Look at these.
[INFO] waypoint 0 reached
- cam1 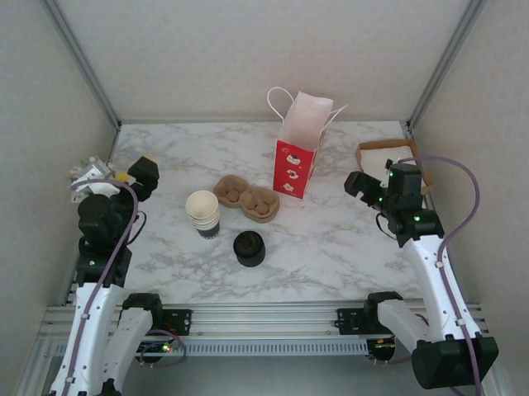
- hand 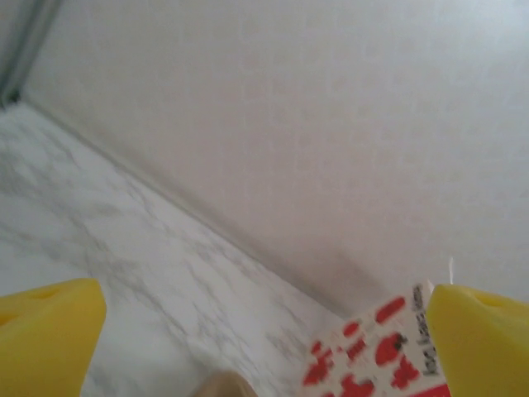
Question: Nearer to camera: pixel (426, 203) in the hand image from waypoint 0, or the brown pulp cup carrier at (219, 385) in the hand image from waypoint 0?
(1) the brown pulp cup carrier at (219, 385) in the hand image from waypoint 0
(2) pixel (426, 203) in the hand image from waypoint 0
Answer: 1

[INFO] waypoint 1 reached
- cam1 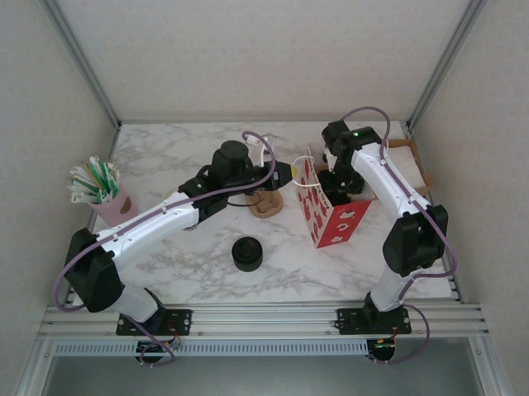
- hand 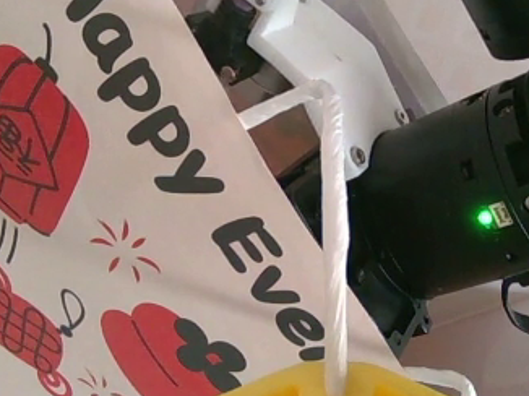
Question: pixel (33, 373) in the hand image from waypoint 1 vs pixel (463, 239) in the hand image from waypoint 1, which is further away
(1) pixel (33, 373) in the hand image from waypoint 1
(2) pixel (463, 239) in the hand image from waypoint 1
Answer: 1

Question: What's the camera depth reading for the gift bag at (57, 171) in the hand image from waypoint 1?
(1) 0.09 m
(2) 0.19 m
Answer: 2

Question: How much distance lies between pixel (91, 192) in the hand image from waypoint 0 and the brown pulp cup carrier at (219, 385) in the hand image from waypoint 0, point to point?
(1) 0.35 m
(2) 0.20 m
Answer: 1

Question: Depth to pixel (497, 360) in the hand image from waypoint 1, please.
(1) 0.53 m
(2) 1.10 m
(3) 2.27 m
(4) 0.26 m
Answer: 4

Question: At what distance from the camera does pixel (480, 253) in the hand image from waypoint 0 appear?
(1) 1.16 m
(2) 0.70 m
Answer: 2

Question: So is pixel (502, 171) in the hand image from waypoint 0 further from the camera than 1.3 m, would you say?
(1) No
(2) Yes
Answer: 1

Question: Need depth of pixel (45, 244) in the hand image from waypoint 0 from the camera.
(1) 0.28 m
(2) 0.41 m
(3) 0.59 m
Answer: 2

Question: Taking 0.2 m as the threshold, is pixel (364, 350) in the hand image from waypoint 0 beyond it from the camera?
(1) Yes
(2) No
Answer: 1

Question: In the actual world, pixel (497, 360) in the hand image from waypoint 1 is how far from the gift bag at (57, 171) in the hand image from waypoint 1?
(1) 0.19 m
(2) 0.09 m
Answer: 1

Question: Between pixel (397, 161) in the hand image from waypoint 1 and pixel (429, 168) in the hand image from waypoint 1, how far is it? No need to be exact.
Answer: 0.01 m

